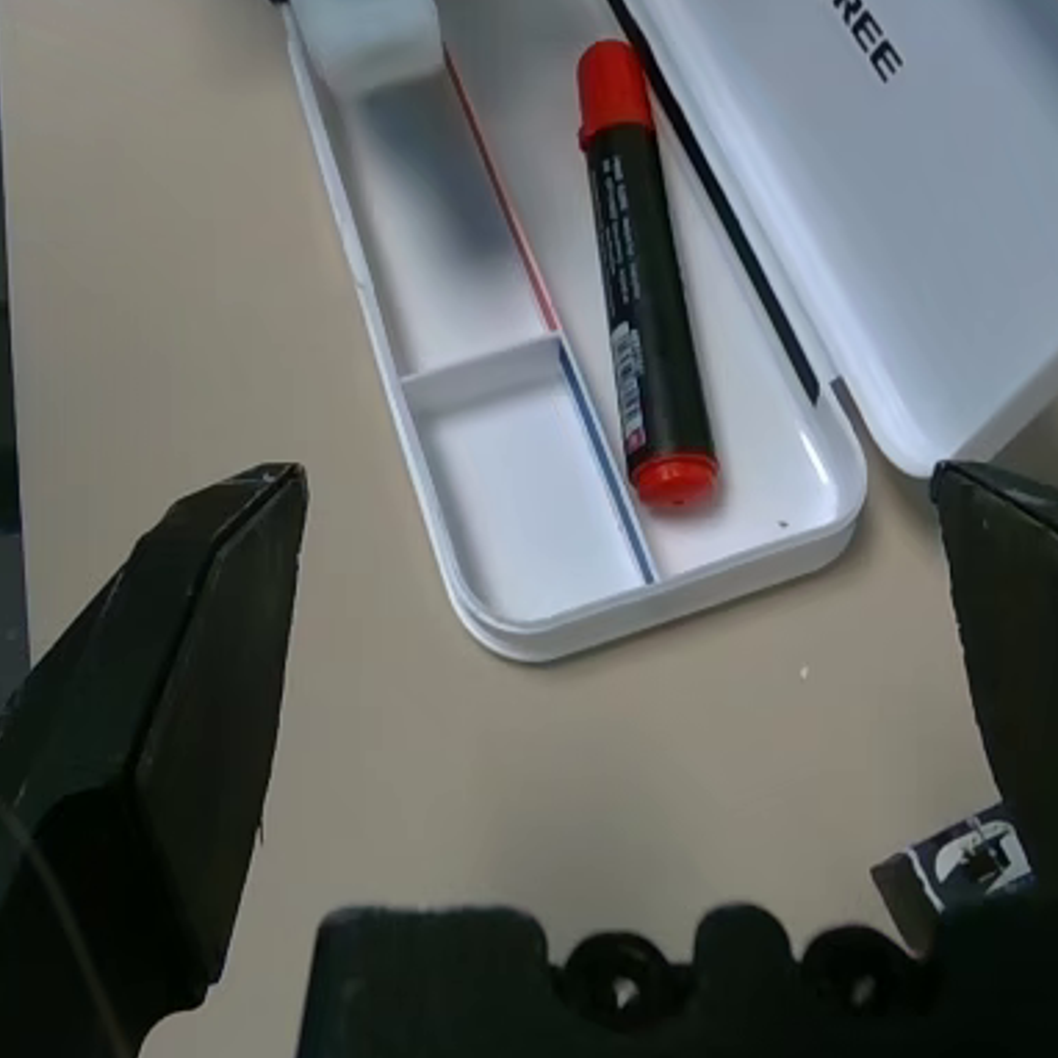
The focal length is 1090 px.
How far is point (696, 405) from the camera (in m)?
0.224
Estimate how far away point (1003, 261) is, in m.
0.184
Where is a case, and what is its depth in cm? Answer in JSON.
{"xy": [943, 162], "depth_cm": 19.6}
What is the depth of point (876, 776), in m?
0.201
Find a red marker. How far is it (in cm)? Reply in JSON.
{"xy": [671, 455], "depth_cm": 21.7}
